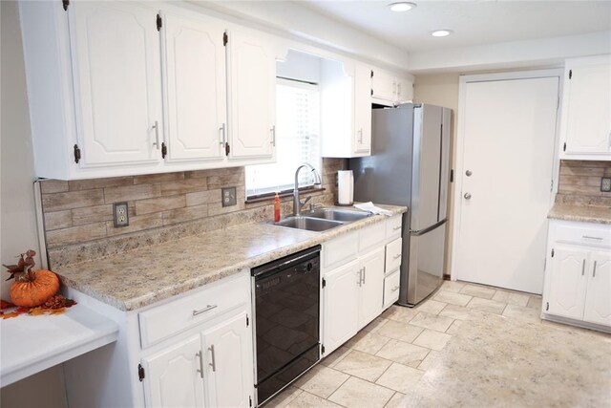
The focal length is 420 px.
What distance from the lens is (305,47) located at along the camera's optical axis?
2.81 metres

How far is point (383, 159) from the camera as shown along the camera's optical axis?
3.64 meters

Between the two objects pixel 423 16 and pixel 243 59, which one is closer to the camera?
pixel 243 59

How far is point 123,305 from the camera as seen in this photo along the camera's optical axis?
150 cm

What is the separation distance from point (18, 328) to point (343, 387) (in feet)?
5.71

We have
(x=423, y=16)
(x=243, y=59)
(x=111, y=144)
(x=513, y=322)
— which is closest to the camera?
(x=513, y=322)

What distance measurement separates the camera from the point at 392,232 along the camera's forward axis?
11.2 feet

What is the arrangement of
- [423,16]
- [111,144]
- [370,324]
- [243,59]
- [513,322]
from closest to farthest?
[513,322]
[111,144]
[243,59]
[423,16]
[370,324]

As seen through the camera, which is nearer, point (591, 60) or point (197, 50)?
point (197, 50)

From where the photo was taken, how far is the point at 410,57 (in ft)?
13.1

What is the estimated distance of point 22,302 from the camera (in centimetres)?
169

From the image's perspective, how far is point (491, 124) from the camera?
4.05 metres

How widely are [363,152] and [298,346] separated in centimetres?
176

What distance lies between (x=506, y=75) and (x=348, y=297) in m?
2.64

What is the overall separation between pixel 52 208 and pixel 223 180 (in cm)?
102

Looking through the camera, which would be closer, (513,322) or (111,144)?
(513,322)

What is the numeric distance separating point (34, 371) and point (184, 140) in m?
1.12

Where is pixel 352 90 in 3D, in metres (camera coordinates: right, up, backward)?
(0.37, 0.90, -3.31)

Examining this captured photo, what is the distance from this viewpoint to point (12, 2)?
5.65ft

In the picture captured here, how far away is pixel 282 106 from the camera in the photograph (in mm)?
3170

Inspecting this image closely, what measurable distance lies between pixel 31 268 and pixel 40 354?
551mm

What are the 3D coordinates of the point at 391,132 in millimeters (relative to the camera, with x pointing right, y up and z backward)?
(734, 609, -3568)

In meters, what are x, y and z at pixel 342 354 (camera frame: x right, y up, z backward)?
(0.26, -1.04, -2.91)
